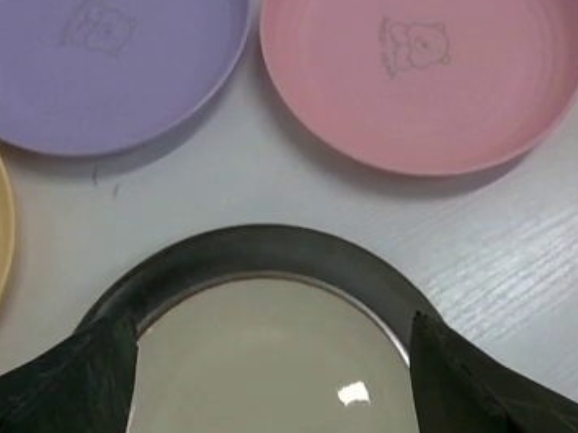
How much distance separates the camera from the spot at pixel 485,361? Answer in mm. 109
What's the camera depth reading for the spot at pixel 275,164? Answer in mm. 389
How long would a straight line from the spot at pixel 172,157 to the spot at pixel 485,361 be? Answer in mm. 309
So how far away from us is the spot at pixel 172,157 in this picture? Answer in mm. 393
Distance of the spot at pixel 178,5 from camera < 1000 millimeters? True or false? True.
